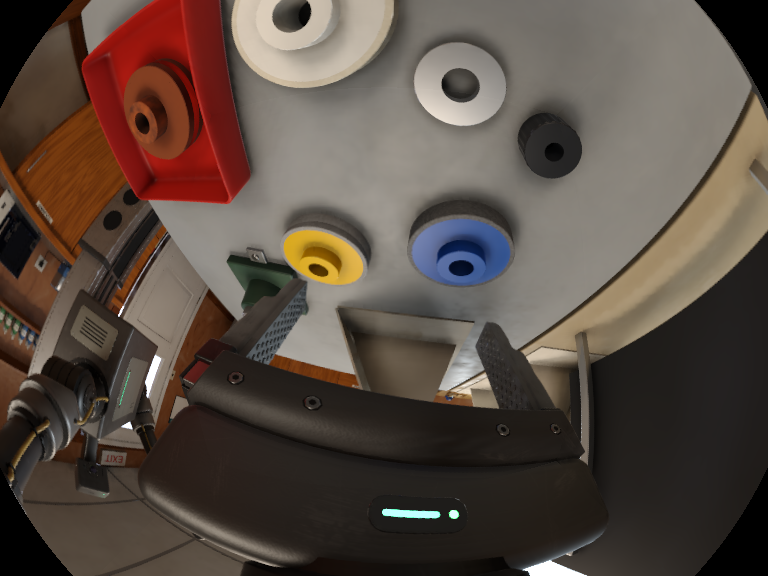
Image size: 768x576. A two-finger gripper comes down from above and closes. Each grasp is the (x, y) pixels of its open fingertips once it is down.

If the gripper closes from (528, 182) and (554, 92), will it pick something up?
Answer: Yes

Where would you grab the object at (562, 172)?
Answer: [[511, 167], [581, 116]]

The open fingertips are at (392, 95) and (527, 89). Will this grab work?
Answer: Yes

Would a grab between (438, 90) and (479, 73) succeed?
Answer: No

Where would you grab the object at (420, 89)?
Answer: [[400, 101], [520, 68]]

